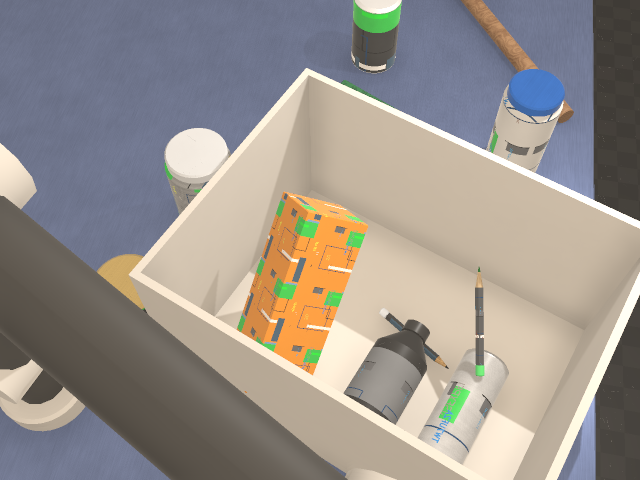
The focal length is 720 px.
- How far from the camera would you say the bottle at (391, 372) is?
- 0.768m.
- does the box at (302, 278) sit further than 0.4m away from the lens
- Yep.
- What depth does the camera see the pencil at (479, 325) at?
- 0.769m.
